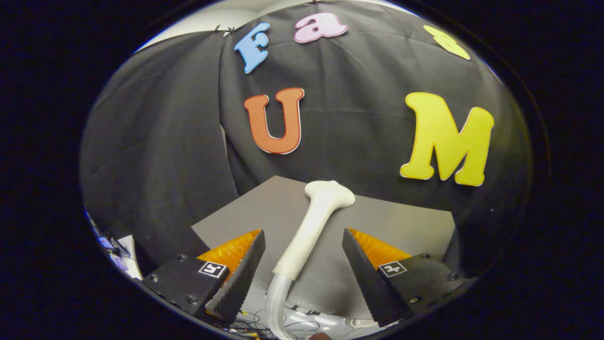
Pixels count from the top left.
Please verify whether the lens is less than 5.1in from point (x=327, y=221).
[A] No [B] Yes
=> A
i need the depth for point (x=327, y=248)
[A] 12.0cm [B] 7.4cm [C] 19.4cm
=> C
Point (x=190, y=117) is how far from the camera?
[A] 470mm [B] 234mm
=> A
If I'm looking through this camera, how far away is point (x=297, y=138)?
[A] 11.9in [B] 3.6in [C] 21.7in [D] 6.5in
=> C
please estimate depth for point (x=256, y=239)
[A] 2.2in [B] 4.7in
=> B
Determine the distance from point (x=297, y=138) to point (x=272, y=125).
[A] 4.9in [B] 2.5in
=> A
